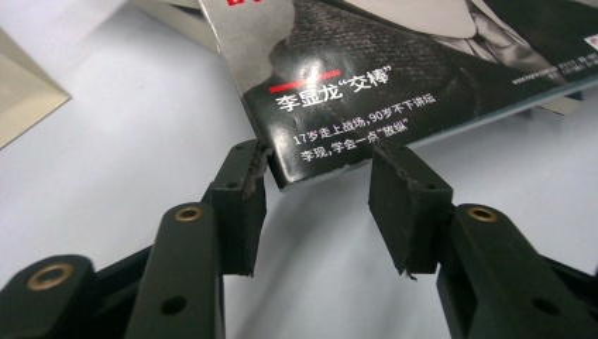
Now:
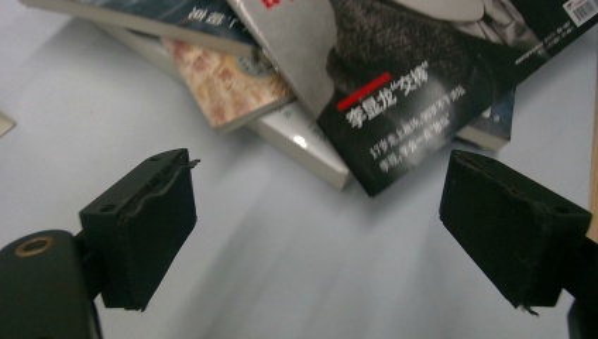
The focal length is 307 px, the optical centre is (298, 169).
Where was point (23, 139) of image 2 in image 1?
[78, 110]
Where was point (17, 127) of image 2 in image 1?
[73, 100]
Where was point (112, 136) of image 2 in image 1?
[163, 107]
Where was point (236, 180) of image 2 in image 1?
hidden
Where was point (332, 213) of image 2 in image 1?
hidden
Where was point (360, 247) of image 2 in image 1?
hidden
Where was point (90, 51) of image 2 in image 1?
[139, 34]
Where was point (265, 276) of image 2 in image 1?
[324, 236]
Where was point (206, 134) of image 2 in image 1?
hidden
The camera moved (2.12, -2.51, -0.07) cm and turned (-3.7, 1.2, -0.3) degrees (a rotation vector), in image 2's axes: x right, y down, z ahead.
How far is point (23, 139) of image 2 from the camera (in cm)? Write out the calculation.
Match in image 1: (78, 110)
Lens distortion: small
Without the rotation = (78, 110) rotated by (3.7, -1.2, 0.3) degrees = (65, 87)
Shift in y = 87 - 139 = -52 px
Pixels from centre = 87 - 169 = -82 px
Depth = (focal length * move down - pixels from centre * move ahead) / shift = (307 * (-2.51) - (-82) * (-0.07)) / (-52) = (-770.57 - 5.74) / (-52) = -776.31 / (-52) = 14.9 cm
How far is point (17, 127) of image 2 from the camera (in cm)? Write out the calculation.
Match in image 1: (73, 100)
Lens distortion: small
Without the rotation = (73, 100) rotated by (3.7, -1.2, 0.3) degrees = (59, 76)
Shift in y = 76 - 127 = -51 px
Pixels from centre = 76 - 169 = -93 px
Depth = (focal length * move down - pixels from centre * move ahead) / shift = (307 * (-2.51) - (-93) * (-0.07)) / (-51) = (-770.57 - 6.51) / (-51) = -777.08 / (-51) = 15.2 cm
